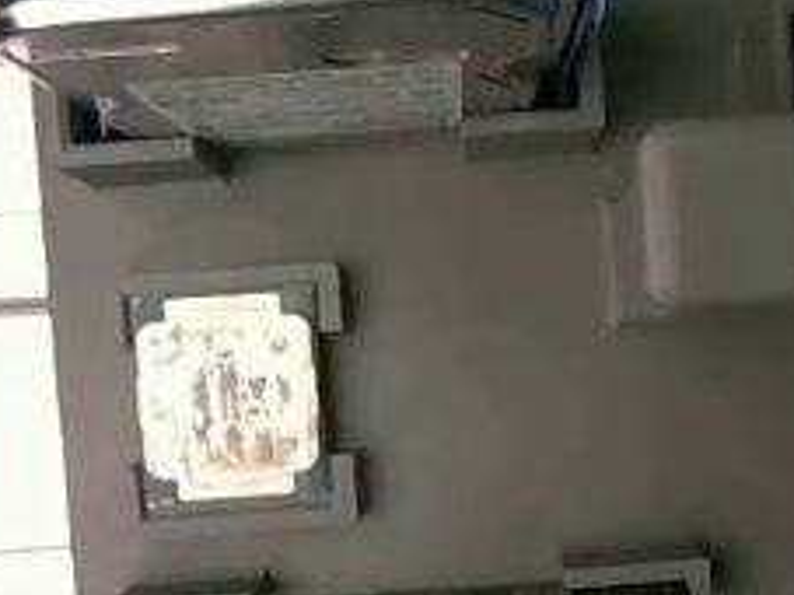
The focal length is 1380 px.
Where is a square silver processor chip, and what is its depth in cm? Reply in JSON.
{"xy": [222, 358], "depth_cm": 33.3}
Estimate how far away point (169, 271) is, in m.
0.346
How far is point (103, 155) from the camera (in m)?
0.307
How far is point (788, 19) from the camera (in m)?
0.310
